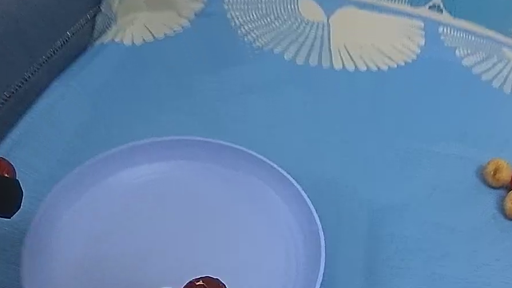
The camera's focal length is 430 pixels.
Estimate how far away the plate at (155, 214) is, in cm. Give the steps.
Physical size ≈ 20.0 cm
Opposite edges: (24, 244), (319, 222)
Apparent size = √((319 - 24)² + (244 - 222)²) = 296 px
Depth = focal length × physical size / apparent size = 430 × 20.0 / 296 = 29.1 cm
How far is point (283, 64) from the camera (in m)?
0.455
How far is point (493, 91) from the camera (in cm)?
41.4
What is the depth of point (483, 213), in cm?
30.3
